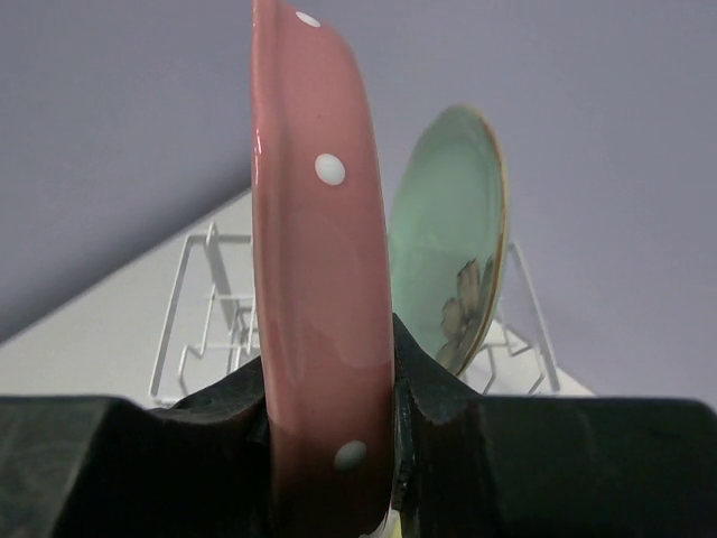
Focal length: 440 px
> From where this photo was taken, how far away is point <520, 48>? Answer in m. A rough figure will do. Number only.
0.40
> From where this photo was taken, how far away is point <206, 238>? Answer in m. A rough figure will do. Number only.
0.39
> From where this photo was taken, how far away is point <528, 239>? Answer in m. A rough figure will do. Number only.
0.53
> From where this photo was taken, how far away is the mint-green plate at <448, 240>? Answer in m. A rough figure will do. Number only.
0.30
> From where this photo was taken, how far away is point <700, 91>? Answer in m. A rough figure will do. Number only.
0.33
